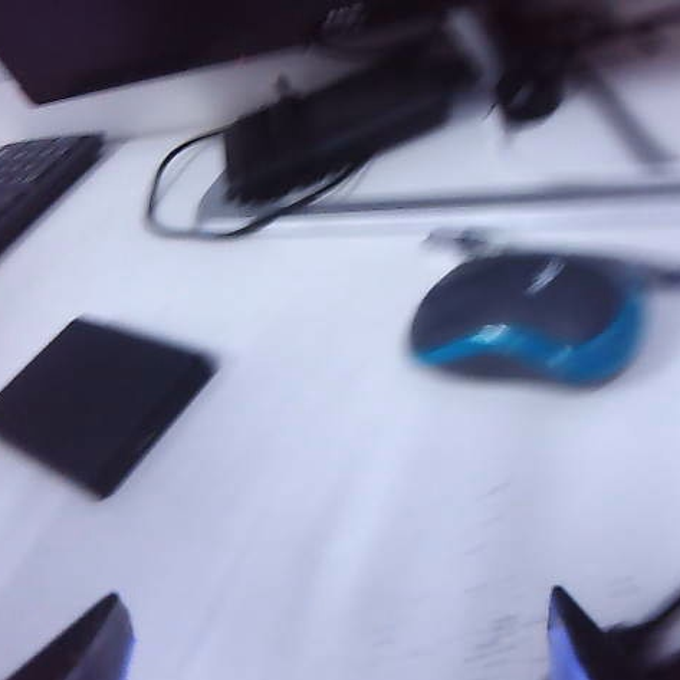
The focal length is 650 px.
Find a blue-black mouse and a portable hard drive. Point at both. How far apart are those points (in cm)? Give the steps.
Blue-black mouse: pixel (515, 315), depth ~ 23.2 cm
Portable hard drive: pixel (94, 401), depth ~ 33.0 cm
Offset across the image ~ 19.9 cm
Depth offset = 33.0 - 23.2 = 9.8 cm
Distance = sqrt(offset across the image**2 + depth offset**2) = sqrt(19.9**2 + 9.8**2) = 22.2 cm
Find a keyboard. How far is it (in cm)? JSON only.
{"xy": [26, 176], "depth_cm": 54.7}
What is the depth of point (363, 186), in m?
0.391
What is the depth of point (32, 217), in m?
0.521
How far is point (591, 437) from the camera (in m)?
0.229
